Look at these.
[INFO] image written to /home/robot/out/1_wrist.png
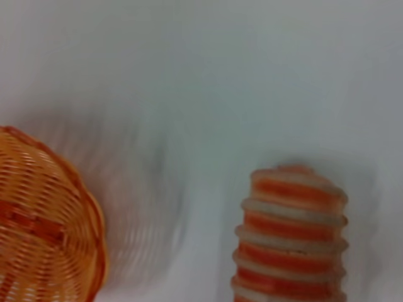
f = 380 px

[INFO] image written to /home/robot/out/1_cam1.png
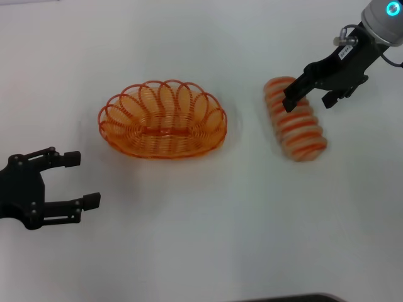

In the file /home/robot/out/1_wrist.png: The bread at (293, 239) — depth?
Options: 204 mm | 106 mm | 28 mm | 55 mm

204 mm

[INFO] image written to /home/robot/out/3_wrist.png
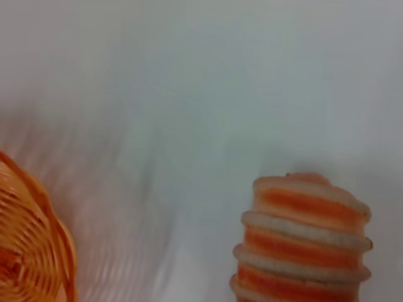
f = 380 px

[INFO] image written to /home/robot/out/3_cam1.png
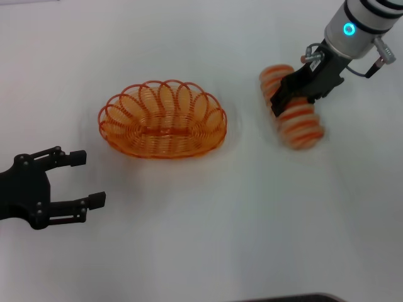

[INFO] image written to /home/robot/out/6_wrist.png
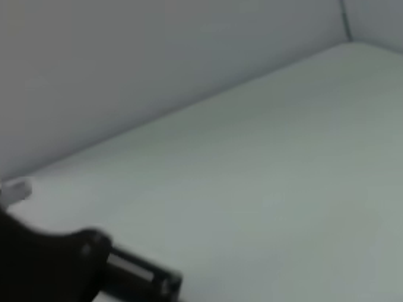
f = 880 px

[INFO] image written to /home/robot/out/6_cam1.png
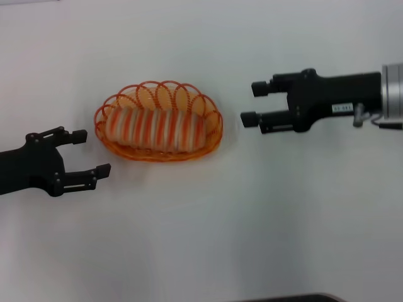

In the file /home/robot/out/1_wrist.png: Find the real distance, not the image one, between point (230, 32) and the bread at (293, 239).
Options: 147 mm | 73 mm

147 mm

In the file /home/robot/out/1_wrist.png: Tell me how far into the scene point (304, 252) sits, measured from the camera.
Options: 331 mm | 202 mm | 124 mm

202 mm

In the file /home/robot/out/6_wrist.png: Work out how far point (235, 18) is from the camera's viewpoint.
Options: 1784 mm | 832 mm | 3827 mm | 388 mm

832 mm

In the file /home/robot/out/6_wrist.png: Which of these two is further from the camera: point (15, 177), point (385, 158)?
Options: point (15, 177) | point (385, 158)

point (15, 177)

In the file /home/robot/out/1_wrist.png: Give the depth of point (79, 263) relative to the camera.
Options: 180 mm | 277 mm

277 mm

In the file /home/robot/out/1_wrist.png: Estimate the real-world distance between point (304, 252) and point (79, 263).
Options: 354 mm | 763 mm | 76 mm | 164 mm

164 mm

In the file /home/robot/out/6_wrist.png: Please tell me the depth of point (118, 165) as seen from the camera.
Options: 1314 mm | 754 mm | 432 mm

754 mm

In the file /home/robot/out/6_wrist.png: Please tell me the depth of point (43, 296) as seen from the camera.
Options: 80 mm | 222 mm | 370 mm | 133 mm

370 mm

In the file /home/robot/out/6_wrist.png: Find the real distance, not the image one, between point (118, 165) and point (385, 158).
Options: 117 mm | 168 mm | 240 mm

240 mm

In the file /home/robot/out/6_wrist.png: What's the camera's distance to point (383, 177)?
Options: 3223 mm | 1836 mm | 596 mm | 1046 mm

596 mm

